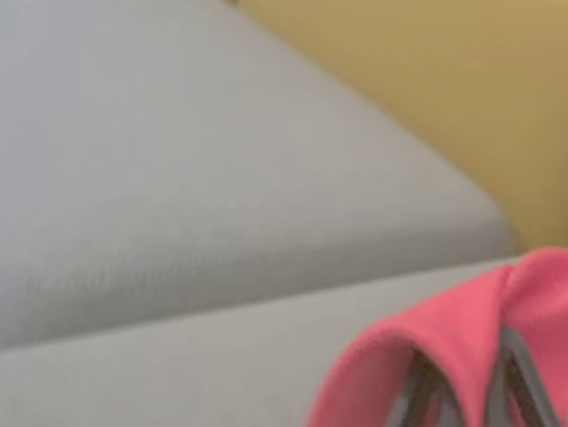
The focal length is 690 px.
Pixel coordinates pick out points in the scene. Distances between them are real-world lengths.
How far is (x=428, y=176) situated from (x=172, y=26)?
550 mm

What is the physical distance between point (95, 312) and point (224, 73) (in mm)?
500

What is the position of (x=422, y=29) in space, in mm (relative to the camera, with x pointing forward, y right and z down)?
(1052, 207, -276)

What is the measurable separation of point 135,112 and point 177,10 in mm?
525

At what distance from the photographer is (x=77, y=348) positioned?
18.55 inches

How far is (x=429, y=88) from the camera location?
103.5 centimetres

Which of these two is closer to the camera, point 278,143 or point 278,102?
point 278,143

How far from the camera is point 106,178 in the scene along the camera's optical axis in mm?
723

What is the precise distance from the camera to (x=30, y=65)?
968mm

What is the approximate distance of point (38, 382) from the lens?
1.424 feet

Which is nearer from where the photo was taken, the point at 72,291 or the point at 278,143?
the point at 72,291

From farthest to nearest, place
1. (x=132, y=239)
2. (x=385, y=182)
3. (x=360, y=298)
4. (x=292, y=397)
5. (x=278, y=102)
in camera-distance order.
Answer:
1. (x=278, y=102)
2. (x=385, y=182)
3. (x=132, y=239)
4. (x=360, y=298)
5. (x=292, y=397)

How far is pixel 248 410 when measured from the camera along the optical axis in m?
0.412

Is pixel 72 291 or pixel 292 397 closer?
pixel 292 397

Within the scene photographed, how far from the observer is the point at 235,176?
0.752m

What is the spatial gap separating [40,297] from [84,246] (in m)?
0.054

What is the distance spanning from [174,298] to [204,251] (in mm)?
51

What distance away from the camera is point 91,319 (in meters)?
0.617

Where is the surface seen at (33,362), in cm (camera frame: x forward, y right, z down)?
(45.3, -14.5, 9.0)

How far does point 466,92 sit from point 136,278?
545 mm

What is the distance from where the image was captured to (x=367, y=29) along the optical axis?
3.893 ft

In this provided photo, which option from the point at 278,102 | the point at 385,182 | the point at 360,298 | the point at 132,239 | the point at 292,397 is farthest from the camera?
the point at 278,102

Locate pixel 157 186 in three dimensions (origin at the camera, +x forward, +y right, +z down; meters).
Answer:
(0.718, -0.114, -0.023)
